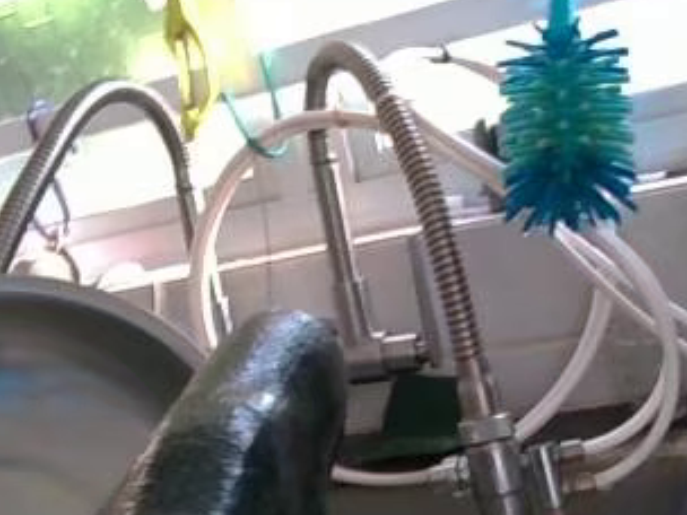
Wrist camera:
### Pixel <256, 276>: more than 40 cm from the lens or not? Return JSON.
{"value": true}

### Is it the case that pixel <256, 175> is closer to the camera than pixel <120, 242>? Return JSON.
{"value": true}

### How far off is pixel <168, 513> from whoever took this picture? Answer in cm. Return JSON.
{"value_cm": 6.2}

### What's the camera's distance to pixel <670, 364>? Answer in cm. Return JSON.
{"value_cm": 36.3}

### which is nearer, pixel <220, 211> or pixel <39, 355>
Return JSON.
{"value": "pixel <39, 355>"}

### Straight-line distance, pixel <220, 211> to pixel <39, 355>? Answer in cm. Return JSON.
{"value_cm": 26.5}

